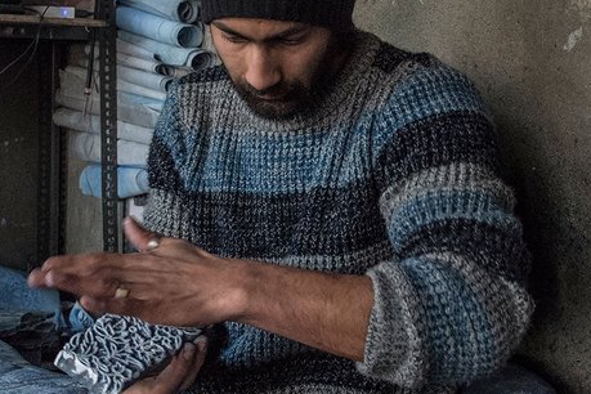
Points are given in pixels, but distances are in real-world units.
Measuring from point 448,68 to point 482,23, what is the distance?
0.33 meters

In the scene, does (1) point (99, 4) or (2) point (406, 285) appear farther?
(1) point (99, 4)

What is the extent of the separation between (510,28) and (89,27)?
1.87 metres

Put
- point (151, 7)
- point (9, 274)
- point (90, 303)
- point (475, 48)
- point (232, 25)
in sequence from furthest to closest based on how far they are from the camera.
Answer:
1. point (9, 274)
2. point (151, 7)
3. point (475, 48)
4. point (232, 25)
5. point (90, 303)

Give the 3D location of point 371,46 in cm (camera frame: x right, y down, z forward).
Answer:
(14, -27, 166)

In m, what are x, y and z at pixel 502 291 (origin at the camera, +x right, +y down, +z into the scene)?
(0.28, 0.13, 1.24)

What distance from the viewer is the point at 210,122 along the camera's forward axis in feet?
5.90

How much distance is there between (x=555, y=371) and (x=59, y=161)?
2.96 metres

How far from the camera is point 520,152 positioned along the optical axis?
1.76m

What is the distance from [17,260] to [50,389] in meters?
2.68

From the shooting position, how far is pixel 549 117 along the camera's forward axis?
1672 millimetres

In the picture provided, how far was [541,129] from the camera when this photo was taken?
5.55ft

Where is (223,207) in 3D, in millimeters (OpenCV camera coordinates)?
(-134, 21, 1734)

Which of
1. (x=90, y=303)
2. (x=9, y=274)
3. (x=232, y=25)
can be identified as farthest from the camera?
(x=9, y=274)

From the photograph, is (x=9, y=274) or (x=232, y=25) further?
(x=9, y=274)

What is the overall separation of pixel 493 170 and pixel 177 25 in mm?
1834

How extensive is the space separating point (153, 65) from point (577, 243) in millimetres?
1912

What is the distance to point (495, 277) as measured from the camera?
1235mm

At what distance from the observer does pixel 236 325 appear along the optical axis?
1.70m

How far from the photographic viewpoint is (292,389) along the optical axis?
1.66 m

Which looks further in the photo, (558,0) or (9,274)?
(9,274)

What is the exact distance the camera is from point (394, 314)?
3.87 feet

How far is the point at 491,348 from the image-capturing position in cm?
120
